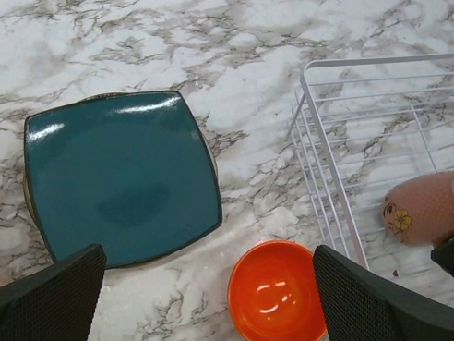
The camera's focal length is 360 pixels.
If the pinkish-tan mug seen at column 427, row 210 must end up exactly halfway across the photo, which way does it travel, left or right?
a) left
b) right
a
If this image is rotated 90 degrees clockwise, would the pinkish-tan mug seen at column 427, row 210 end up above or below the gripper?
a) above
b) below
b
